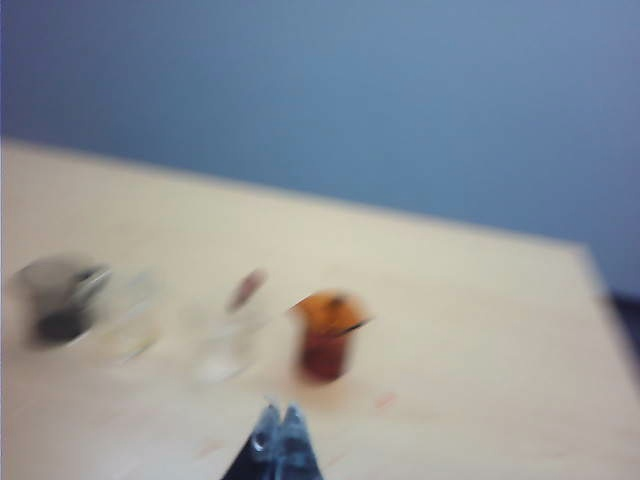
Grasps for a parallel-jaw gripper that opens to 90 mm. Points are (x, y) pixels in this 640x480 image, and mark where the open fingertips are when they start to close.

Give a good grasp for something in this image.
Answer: [[281, 326], [369, 339]]

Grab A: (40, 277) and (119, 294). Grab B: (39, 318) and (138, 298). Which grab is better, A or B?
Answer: A

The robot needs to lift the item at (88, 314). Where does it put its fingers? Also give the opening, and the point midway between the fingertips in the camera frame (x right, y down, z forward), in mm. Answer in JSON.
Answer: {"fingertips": [[18, 294], [117, 285]], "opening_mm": 87, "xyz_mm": [-252, 50, 449]}

